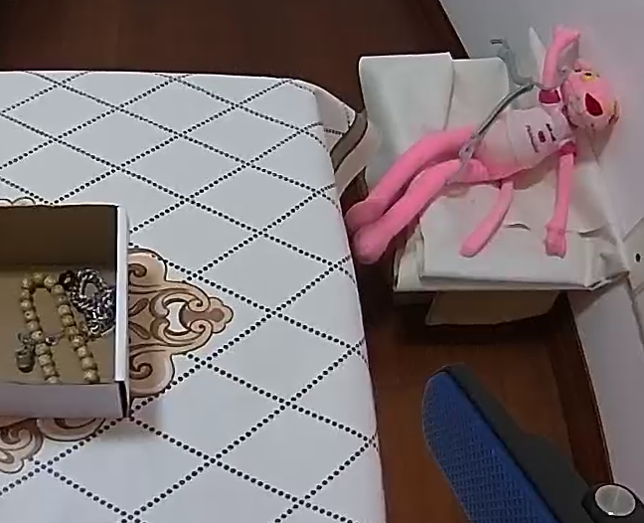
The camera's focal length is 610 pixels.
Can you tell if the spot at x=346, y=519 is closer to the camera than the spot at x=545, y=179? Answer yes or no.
yes
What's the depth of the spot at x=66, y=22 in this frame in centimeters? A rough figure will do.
115
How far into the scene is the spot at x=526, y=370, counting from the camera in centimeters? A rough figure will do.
95
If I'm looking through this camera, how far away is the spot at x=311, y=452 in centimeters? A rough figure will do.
38
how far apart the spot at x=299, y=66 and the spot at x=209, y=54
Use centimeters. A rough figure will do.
19
